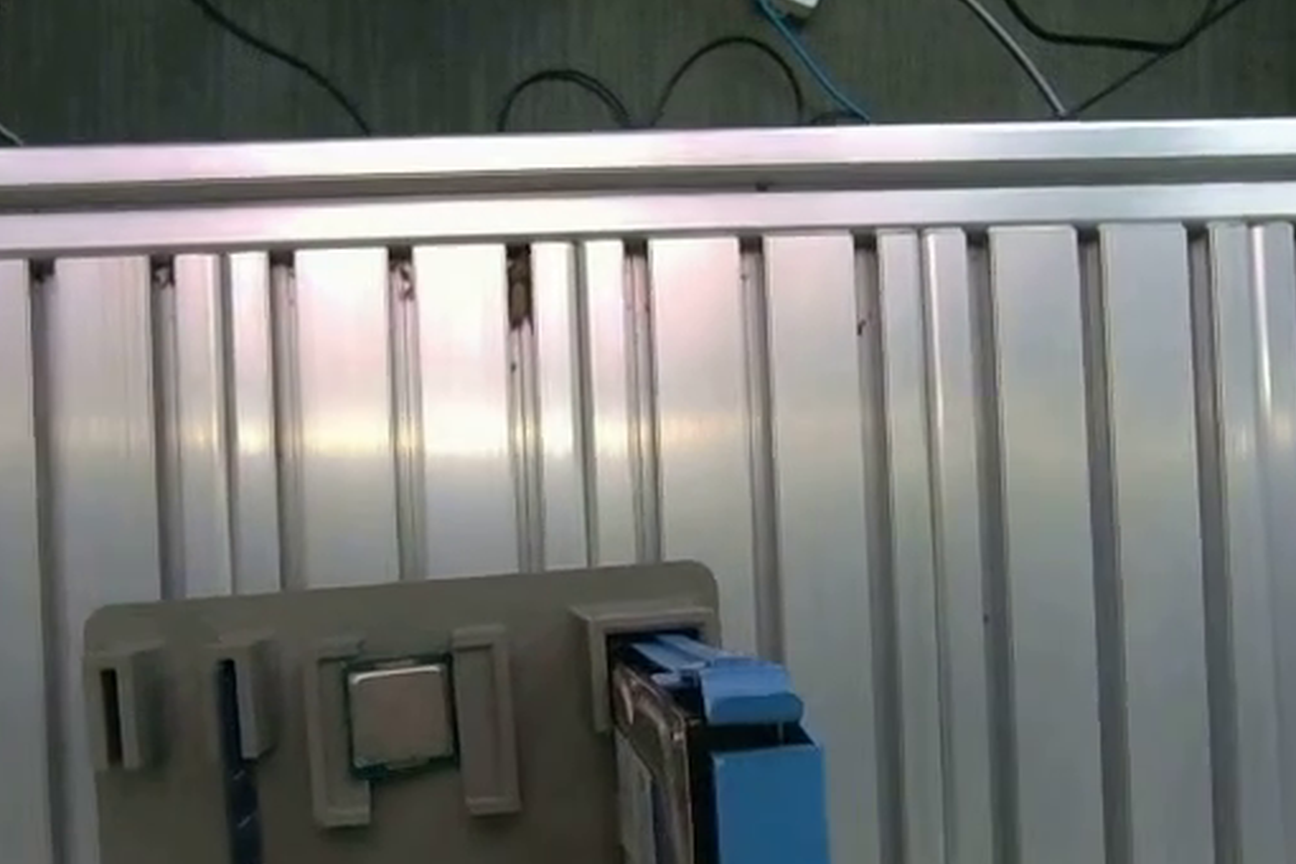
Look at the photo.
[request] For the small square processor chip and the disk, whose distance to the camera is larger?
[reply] The small square processor chip.
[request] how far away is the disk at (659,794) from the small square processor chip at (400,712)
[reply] 5 inches.
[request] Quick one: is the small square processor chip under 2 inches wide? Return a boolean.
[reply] True
